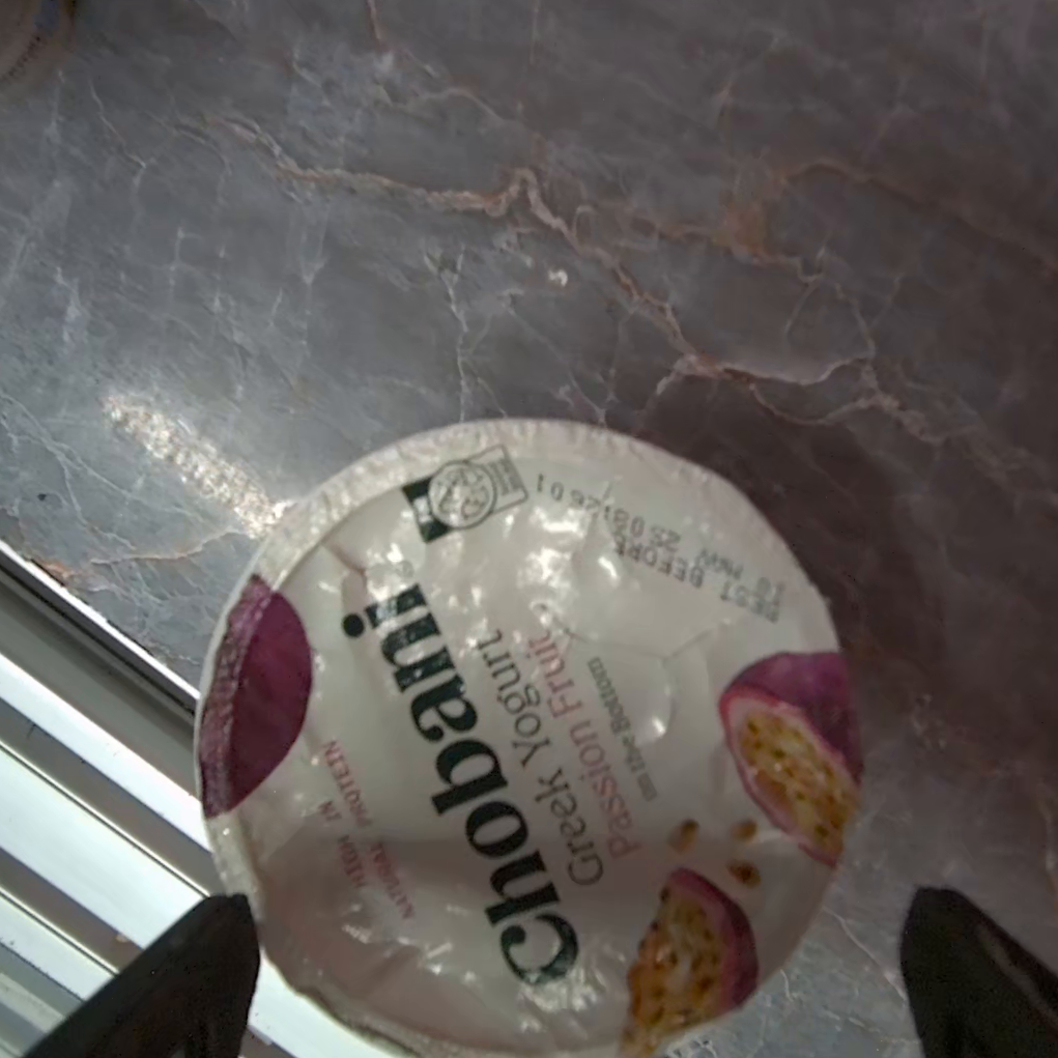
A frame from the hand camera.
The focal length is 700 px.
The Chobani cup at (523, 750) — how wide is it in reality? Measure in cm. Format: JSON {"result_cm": 8.2}
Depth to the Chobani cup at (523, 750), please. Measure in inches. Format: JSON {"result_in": 3.5}
